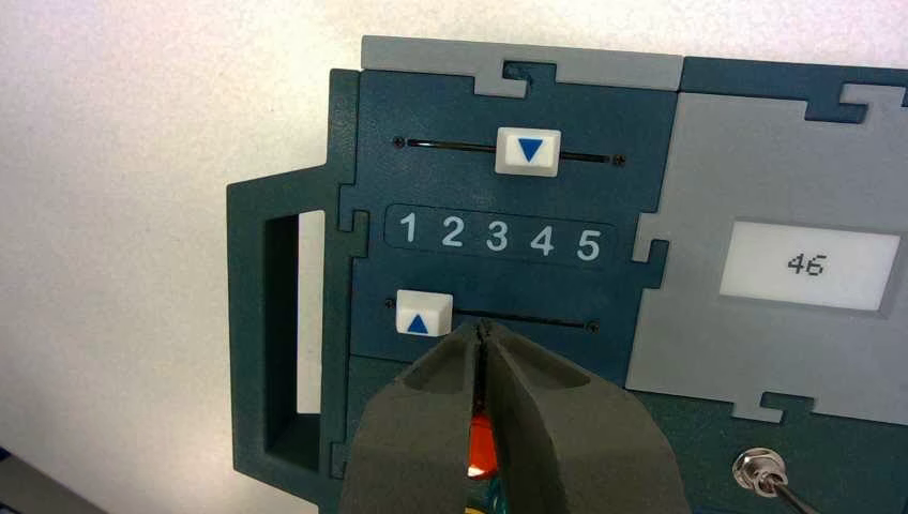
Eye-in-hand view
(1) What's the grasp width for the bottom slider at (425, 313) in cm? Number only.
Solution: 2
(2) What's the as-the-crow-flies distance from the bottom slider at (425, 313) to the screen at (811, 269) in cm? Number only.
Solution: 12
